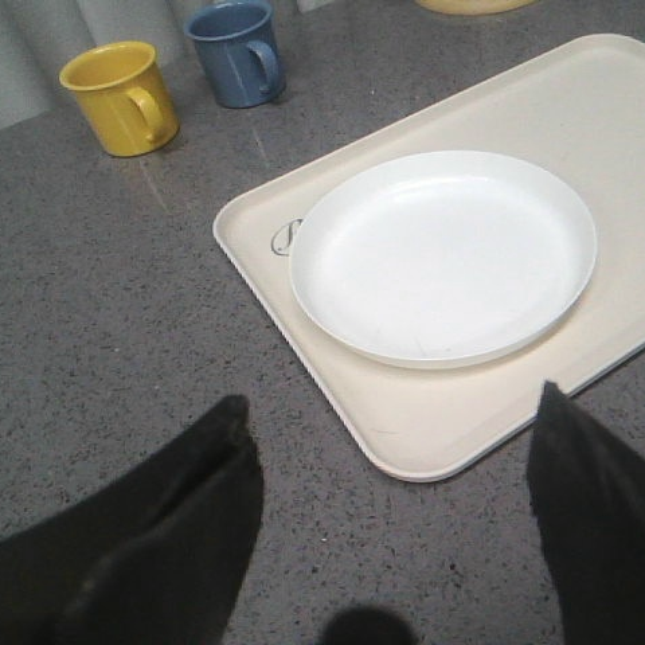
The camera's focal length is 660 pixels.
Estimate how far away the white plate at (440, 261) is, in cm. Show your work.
Actual span ≈ 17.9 cm
Edges: (290, 259), (594, 259)
Apparent span = 594 − 290 = 304 px
Depth = focal length × actual span / apparent span = 660 × 17.9 / 304 = 38.9 cm
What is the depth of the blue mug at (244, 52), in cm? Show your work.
Actual span ≈ 6.7 cm
Edges: (201, 60), (276, 47)
Apparent span = √((276 − 201)² + (60 − 47)²) = 76 px
Depth = focal length × actual span / apparent span = 660 × 6.7 / 76 = 58.2 cm
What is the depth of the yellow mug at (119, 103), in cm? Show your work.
Actual span ≈ 9.3 cm
Edges: (101, 46), (136, 155)
Apparent span = √((136 − 101)² + (155 − 46)²) = 114 px
Depth = focal length × actual span / apparent span = 660 × 9.3 / 114 = 53.8 cm
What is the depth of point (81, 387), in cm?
38.2
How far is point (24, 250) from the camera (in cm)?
48.3
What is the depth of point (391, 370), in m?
0.358
